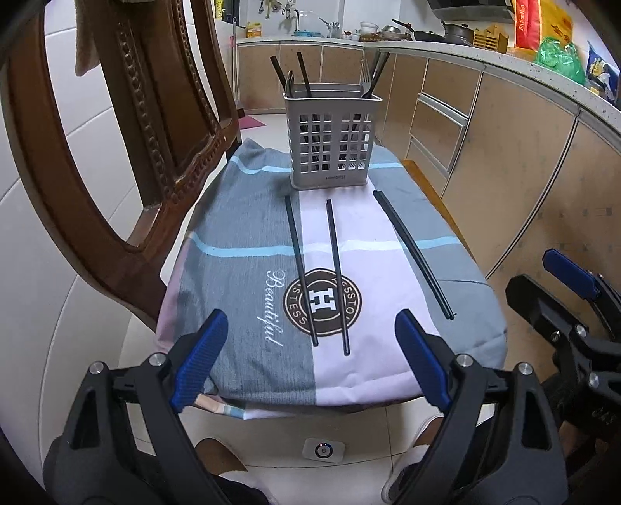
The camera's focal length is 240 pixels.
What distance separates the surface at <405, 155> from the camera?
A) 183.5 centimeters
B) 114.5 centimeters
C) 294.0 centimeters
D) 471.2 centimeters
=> B) 114.5 centimeters
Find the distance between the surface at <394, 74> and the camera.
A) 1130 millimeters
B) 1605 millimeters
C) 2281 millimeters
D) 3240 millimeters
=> A) 1130 millimeters
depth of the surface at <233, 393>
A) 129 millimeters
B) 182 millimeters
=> B) 182 millimeters
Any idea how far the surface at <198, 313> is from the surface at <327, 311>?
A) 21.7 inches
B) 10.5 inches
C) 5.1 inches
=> C) 5.1 inches
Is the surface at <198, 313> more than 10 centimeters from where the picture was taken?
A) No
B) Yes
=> B) Yes
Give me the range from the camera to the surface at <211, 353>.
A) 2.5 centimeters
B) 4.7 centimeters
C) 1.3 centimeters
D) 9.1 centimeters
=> D) 9.1 centimeters
